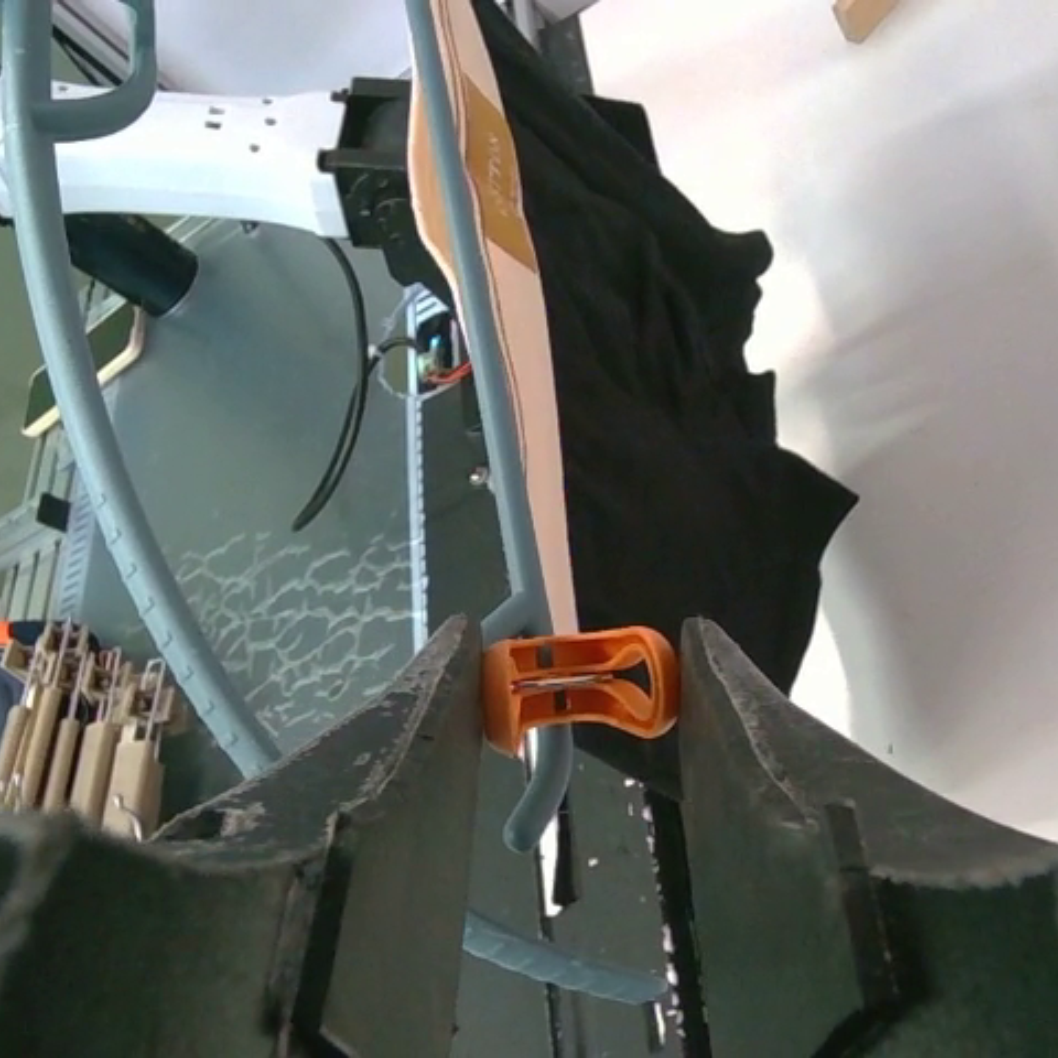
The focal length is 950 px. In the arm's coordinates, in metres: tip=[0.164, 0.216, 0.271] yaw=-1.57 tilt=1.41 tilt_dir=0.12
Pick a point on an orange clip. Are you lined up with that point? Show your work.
Orange clip: at (596, 677)
Spot straight below the gripper: (583, 637)
Gap right in the image ≈ 0.005 m
Gap up in the image ≈ -0.009 m
Image right, in the arm's axes = (cos(yaw), sin(yaw)) = (cos(-1.57), sin(-1.57)) = (0.001, -1.000)
Image up, in the arm's axes = (-sin(yaw), cos(yaw)) = (1.000, 0.001)
Move = gap right × image right + gap up × image up = 0.005 × (0.001, -1.000) + (-0.009) × (1.000, 0.001) = (-0.009, -0.005) m
New position = tip + move = (0.164, 0.216) + (-0.009, -0.005) = (0.155, 0.211) m
Length of the move = √((-0.009)² + (-0.005)²) = 0.010 m
Lined up (within 0.02 m)? 0.010 < 0.02, so yes
